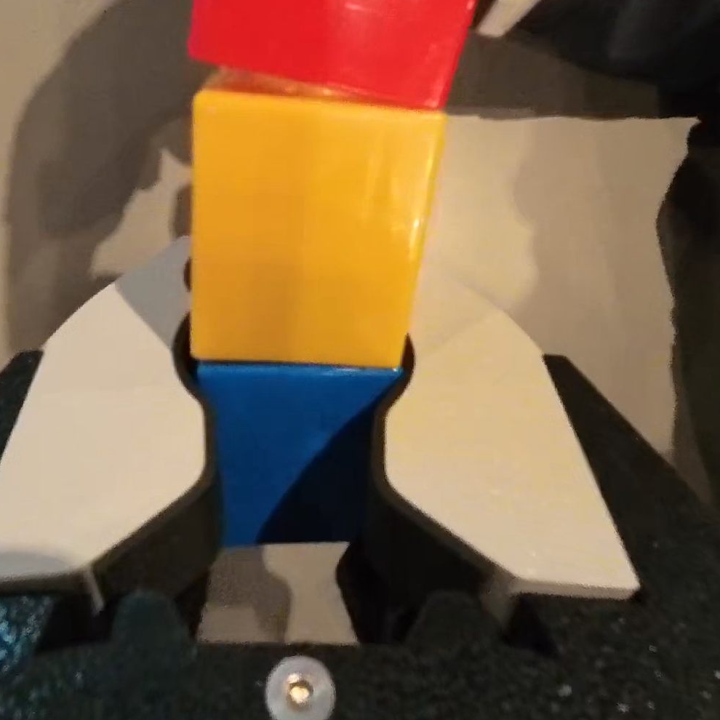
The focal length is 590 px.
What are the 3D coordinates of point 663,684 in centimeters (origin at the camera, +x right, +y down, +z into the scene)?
(2.7, 2.9, 6.2)

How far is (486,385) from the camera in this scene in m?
0.091

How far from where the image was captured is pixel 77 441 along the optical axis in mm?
76

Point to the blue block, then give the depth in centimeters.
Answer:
(283,450), 9.3 centimeters

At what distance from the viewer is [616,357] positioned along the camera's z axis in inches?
10.04

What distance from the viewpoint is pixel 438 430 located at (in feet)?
0.274

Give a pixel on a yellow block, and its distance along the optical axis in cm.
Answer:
(313, 231), 7.5 cm

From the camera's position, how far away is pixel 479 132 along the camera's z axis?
0.248 m

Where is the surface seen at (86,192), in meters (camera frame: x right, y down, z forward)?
(-0.100, -0.062, 0.197)

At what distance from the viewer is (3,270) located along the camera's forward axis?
0.610ft

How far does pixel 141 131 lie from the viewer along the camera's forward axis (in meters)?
0.204

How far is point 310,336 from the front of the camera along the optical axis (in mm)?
83
